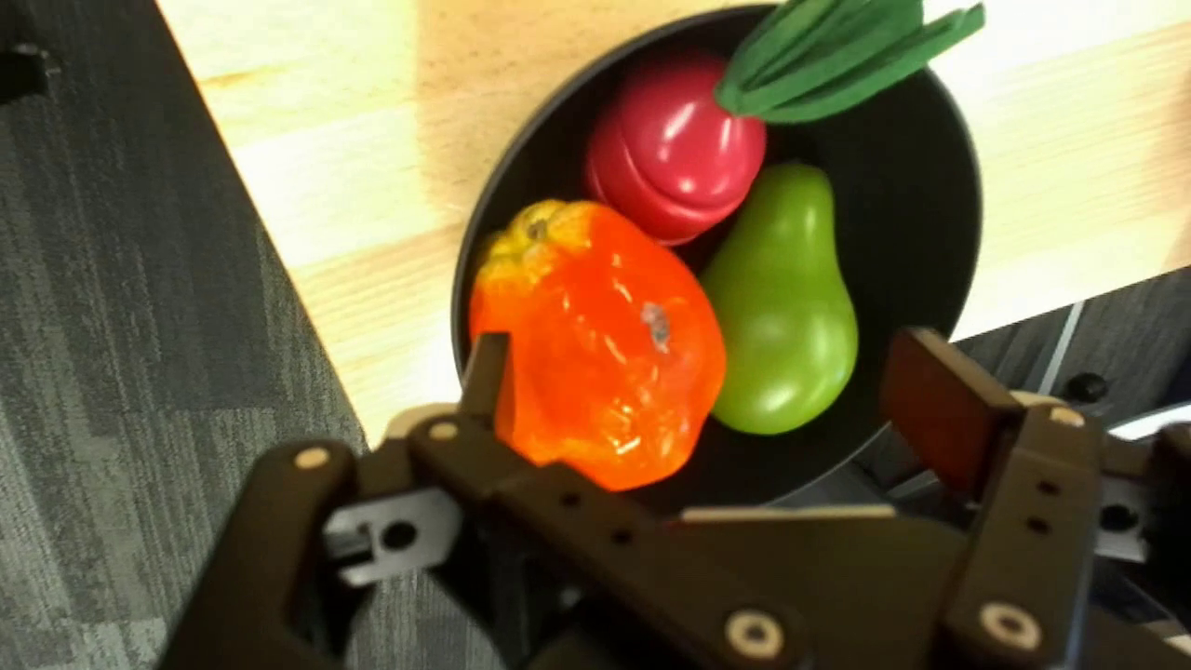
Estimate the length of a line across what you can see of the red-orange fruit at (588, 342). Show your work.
Physical size ≈ 7.6 cm
Opposite edges: (471, 290), (714, 399)
Size in the image = √((714 - 471)² + (399 - 290)²) = 266 px
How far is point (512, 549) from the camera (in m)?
0.090
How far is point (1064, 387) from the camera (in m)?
1.431
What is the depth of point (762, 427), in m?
0.250
